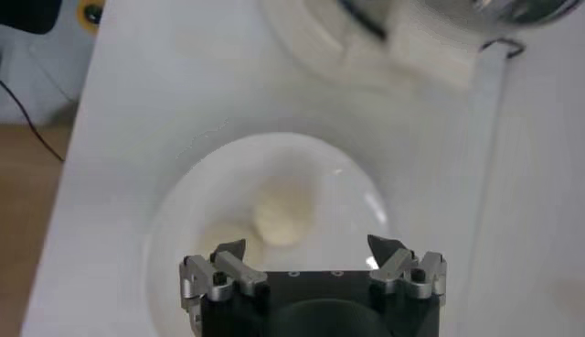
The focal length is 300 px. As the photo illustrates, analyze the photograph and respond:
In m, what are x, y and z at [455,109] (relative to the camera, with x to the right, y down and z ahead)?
(0.257, -0.103, 0.479)

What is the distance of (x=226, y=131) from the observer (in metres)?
0.36

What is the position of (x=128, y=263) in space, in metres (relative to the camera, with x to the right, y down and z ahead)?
(-0.185, 0.099, 0.333)

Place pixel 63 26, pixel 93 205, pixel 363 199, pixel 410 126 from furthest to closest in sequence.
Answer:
pixel 63 26 → pixel 410 126 → pixel 363 199 → pixel 93 205

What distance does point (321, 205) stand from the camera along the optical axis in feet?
1.31

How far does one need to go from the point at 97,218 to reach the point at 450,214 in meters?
0.49

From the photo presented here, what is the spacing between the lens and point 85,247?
0.32 meters

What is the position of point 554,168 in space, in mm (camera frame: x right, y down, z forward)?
(369, -9, 423)

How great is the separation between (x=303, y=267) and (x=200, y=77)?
269 millimetres

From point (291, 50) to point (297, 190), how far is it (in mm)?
179

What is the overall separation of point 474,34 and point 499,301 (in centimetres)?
41.4

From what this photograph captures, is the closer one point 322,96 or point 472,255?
point 322,96

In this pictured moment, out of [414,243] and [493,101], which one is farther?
[493,101]

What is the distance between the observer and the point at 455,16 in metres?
0.21

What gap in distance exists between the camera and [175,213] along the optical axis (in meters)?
0.33

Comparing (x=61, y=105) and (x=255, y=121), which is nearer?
(x=255, y=121)

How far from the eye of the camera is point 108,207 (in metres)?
0.33

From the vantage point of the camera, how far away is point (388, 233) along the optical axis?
0.41 meters

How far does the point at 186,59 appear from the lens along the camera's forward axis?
34.7 cm

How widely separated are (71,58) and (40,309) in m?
0.69

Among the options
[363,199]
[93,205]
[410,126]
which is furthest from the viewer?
[410,126]

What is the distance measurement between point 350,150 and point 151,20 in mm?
288

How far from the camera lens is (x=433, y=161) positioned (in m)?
0.47
